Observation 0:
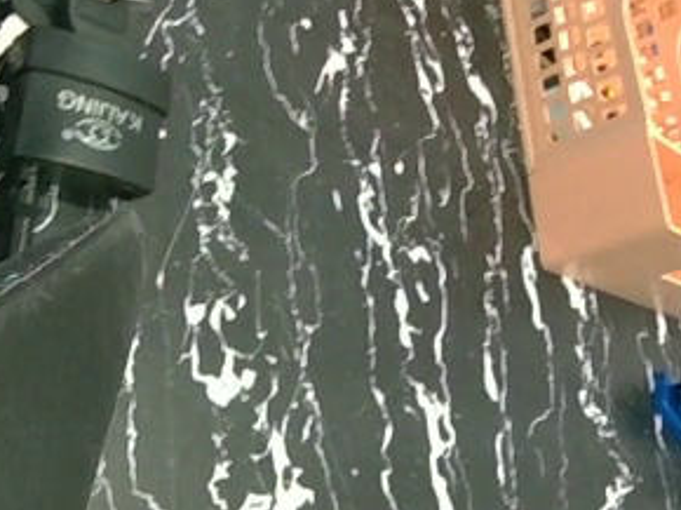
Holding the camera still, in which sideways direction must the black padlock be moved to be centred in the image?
Right.
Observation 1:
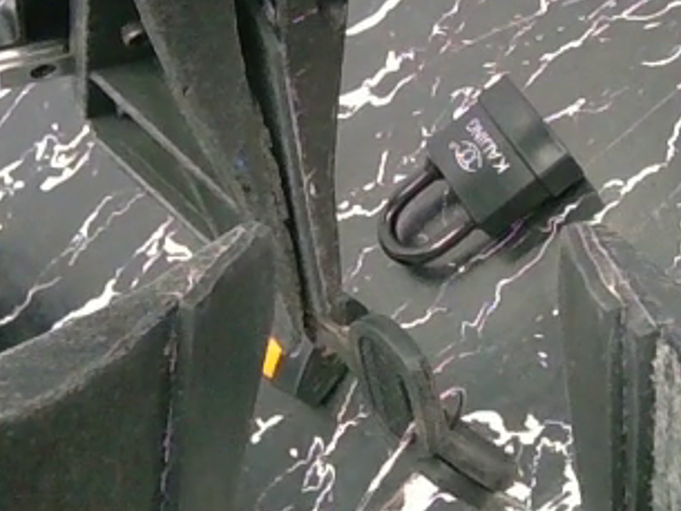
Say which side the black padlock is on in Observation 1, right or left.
Right.
